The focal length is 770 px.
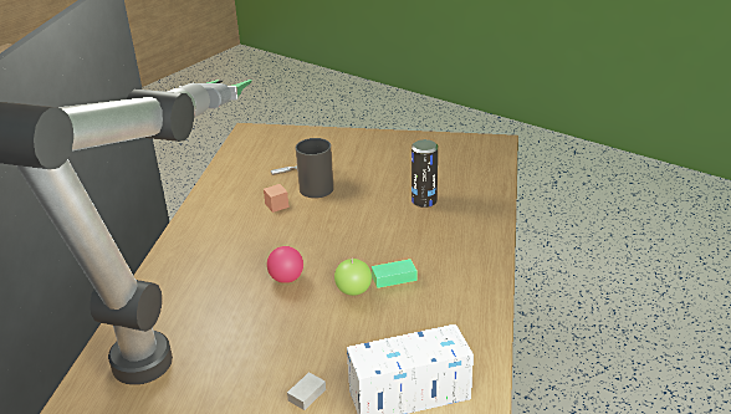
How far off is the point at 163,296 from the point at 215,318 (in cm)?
12.3

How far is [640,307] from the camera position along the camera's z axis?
2599 millimetres

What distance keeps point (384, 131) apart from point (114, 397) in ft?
3.139

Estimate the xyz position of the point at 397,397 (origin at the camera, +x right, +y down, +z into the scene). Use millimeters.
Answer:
(45, 271, 1110)

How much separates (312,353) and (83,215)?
44.3cm

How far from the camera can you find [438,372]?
1106 millimetres

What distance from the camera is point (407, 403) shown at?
3.683 ft

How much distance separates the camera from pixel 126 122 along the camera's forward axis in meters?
1.040

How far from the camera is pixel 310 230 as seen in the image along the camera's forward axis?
5.043ft

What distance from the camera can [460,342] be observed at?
3.695 feet

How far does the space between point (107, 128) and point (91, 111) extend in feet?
0.106

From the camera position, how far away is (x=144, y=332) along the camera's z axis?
1.175 meters

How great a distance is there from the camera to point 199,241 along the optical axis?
59.72 inches

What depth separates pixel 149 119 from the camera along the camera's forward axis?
1.094 metres

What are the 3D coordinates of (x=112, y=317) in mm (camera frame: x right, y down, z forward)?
(-377, 165, 1134)

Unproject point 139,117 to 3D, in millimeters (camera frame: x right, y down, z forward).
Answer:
(-317, -126, 1071)
